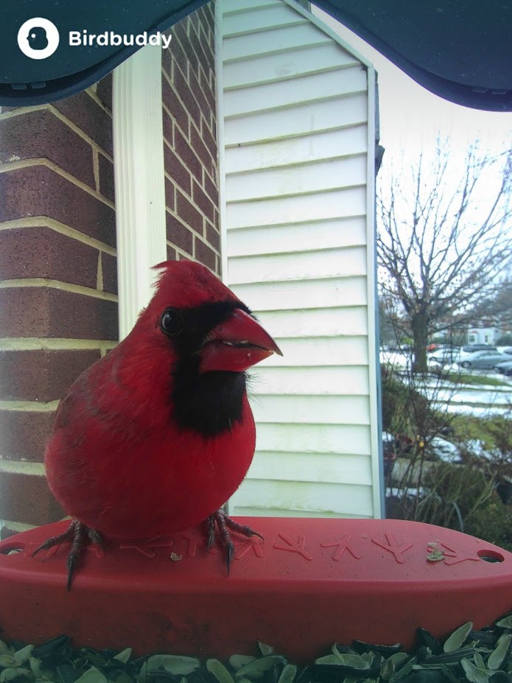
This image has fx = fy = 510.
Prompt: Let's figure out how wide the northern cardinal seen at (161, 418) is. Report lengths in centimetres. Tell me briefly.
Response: That'd be about 7.4 centimeters.

